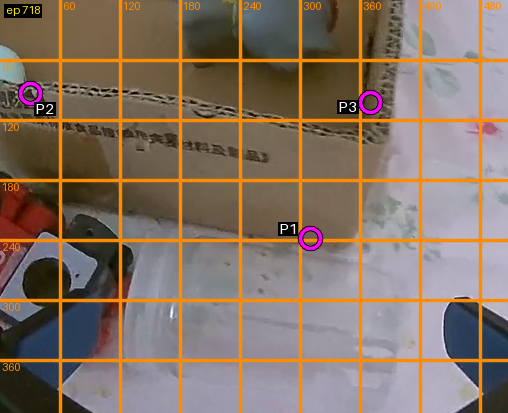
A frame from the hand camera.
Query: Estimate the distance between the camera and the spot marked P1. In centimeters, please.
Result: 21
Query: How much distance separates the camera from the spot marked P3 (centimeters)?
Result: 20
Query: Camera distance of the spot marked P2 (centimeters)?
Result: 17
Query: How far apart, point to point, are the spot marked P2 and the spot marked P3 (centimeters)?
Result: 12
